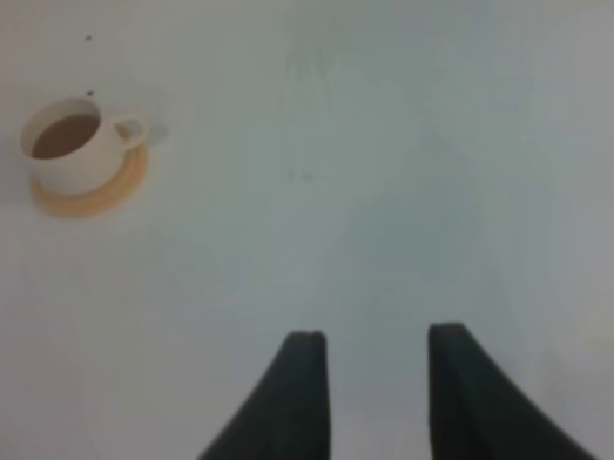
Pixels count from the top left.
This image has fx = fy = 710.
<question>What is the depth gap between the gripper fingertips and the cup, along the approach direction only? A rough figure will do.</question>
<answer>approximately 325 millimeters</answer>
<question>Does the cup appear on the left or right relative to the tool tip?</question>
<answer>left</answer>
